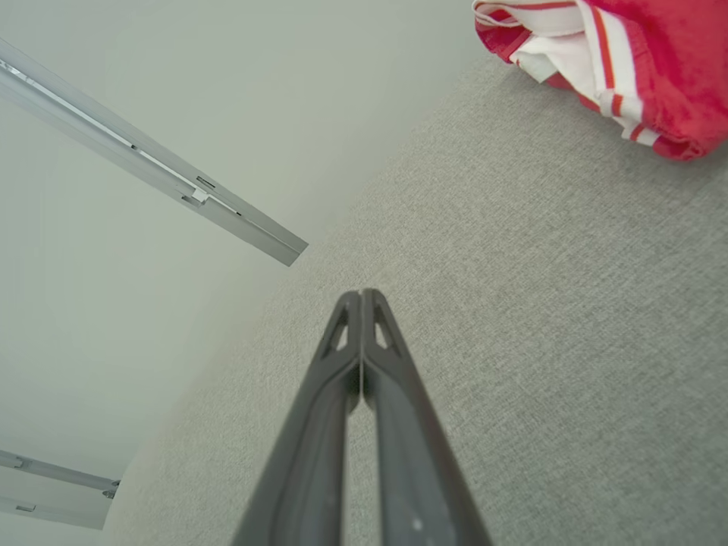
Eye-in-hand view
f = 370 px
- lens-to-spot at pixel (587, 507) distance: 13.3cm.
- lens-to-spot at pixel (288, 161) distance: 69.7cm.
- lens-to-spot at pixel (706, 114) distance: 14.1cm.
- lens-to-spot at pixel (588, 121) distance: 21.6cm.
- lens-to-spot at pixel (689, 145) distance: 14.9cm.
